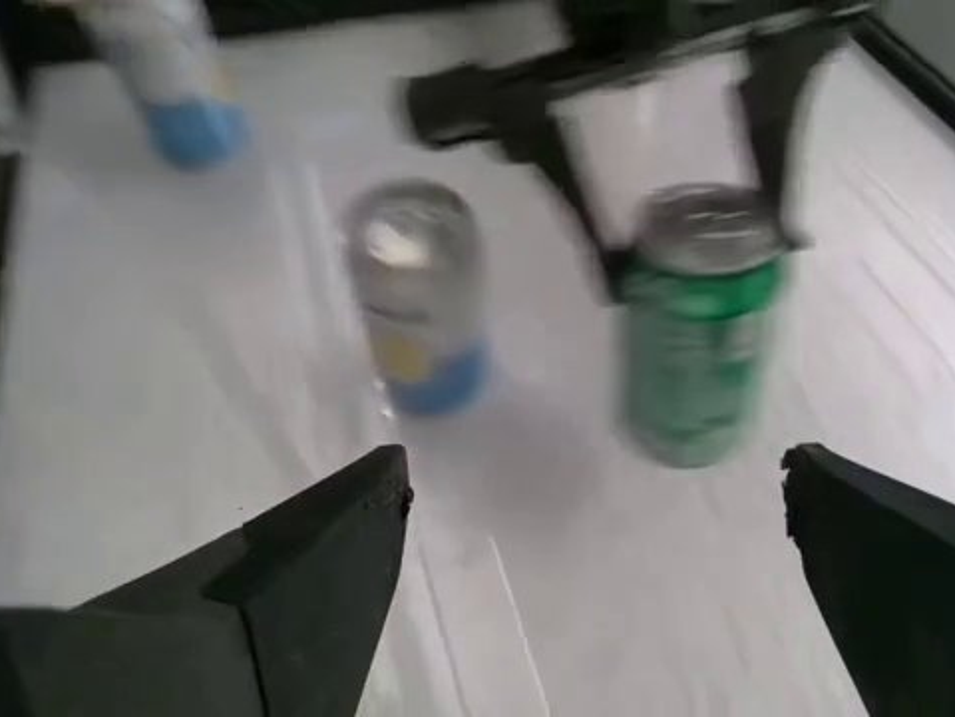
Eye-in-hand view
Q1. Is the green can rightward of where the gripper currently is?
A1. Yes

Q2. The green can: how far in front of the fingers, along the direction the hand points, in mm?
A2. 127 millimeters

